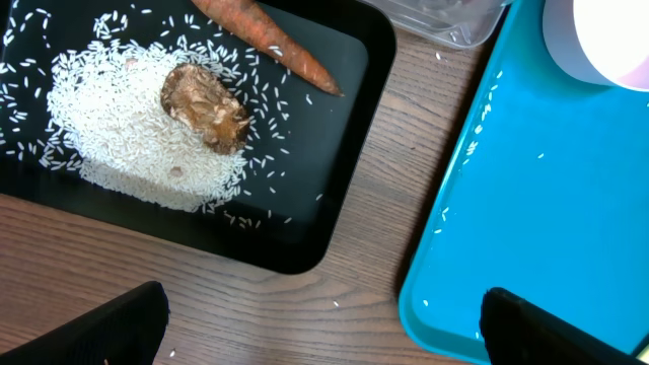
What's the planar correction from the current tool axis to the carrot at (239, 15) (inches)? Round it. Move 2 inches to the left and 3 inches up.
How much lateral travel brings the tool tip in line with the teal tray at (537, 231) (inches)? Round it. Something like 7 inches to the right.
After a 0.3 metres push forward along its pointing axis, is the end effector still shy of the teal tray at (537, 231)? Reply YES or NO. NO
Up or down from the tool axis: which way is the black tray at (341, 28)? Move the gripper up.
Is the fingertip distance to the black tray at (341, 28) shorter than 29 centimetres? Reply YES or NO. YES
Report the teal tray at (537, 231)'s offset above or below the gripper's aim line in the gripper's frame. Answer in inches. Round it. The gripper should go 4 inches down.
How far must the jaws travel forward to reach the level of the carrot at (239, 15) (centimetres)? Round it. Approx. 17 centimetres.
